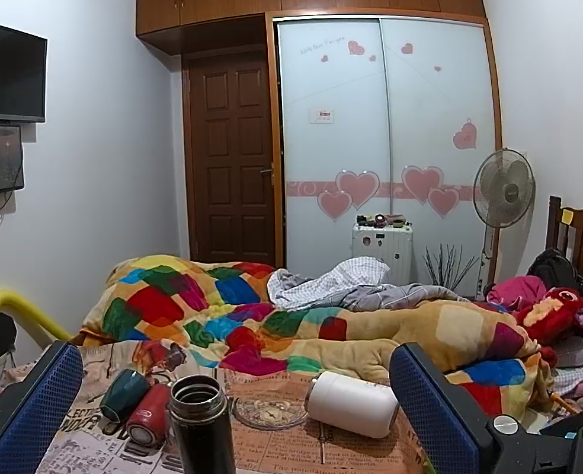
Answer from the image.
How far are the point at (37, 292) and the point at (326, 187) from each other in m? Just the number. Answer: 1.8
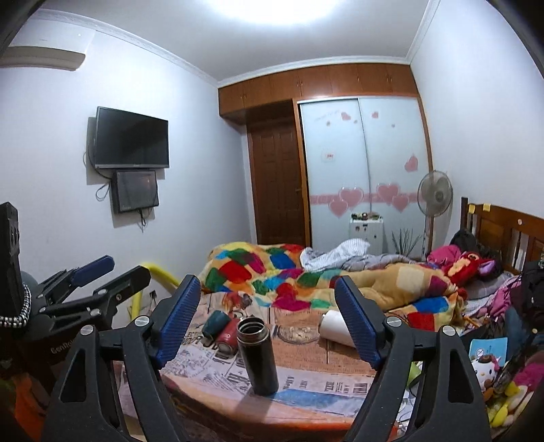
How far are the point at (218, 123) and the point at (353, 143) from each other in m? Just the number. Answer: 1.7
